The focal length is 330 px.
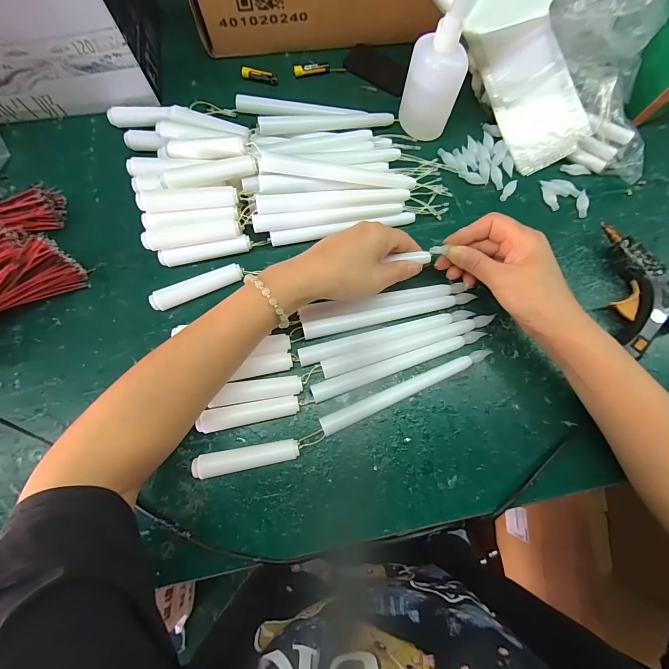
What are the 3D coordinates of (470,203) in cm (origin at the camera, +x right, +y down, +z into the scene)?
(14.8, -14.3, 36.2)

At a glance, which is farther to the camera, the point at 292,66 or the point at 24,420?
the point at 292,66

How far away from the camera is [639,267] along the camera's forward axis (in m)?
0.320

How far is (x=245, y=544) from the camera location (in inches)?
11.18

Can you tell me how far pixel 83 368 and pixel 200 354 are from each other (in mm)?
170

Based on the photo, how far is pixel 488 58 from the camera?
0.337 m

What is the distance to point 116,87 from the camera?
0.356 meters

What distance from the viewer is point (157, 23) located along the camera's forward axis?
0.399 meters

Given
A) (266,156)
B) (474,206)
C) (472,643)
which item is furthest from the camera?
(474,206)

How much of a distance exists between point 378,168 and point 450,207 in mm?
88

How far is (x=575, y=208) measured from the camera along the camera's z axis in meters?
0.357

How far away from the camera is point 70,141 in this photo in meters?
0.368

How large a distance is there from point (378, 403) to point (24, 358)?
1.117 feet

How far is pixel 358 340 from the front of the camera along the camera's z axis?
320 millimetres

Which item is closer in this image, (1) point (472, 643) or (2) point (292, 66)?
(1) point (472, 643)

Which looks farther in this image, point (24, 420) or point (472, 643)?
point (24, 420)

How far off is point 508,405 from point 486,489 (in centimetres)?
7.8

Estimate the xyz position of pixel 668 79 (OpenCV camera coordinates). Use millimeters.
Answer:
(321, -245, 321)

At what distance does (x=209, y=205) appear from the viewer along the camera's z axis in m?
0.316

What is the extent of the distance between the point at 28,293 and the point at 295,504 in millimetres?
313

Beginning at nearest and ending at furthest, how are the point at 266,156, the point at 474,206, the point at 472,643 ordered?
the point at 472,643
the point at 266,156
the point at 474,206

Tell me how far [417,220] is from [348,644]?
359 millimetres

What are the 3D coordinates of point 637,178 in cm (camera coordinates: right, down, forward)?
(32.9, -16.9, 36.2)
